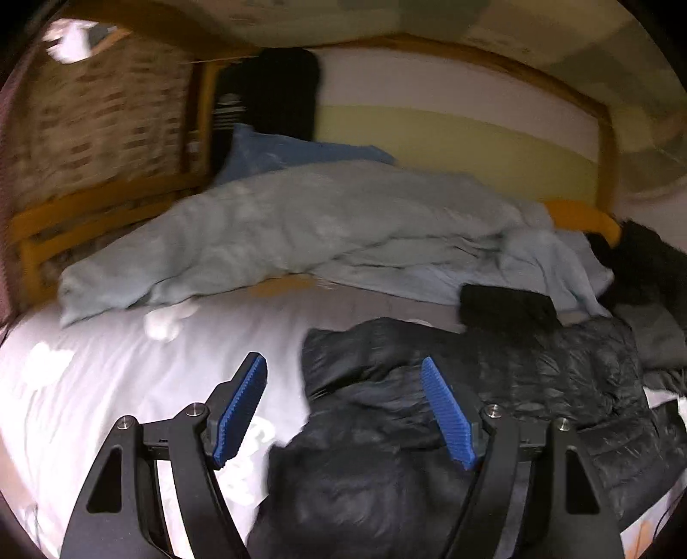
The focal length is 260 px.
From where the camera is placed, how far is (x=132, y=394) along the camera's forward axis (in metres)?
0.232

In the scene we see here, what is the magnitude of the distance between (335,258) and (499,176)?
0.853 metres

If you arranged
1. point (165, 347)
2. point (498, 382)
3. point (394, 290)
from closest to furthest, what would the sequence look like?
point (498, 382)
point (165, 347)
point (394, 290)

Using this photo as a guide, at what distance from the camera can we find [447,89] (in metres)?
0.814

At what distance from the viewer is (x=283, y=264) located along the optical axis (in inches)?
23.54

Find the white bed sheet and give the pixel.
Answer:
(107, 387)

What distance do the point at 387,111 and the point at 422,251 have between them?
26.86 inches

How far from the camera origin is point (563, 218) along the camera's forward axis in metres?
0.769

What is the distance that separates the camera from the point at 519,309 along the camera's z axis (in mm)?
430

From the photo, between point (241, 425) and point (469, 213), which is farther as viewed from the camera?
point (469, 213)

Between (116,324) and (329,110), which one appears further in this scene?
(329,110)

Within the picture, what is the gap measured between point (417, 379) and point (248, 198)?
60.5 cm

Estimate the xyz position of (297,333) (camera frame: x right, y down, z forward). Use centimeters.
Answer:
(-7.0, 7.4, 41.2)

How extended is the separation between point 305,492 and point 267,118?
1.186 meters

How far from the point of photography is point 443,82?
0.802 m

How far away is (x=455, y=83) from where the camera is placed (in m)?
0.794

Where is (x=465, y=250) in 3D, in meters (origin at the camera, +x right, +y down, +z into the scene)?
(0.348, -0.104, 0.684)

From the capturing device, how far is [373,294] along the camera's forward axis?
1.875 feet
